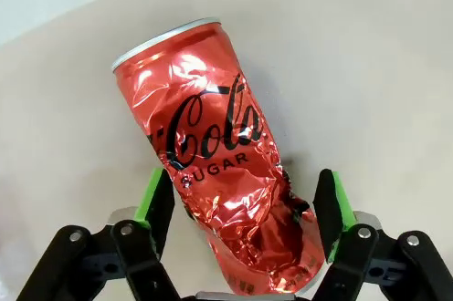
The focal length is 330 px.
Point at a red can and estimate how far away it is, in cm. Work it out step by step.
Pixel: (186, 91)
Edges: (176, 189), (273, 140)
Span in the image = √((273 - 176)² + (189 - 140)²) = 109 px
Physical span ≈ 4.3 cm
Distance = focal length × physical span / span in the image = 330 × 4.3 / 109 = 13.0 cm
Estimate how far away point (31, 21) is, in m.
1.00
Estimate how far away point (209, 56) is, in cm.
12.3
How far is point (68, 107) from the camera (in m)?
0.16
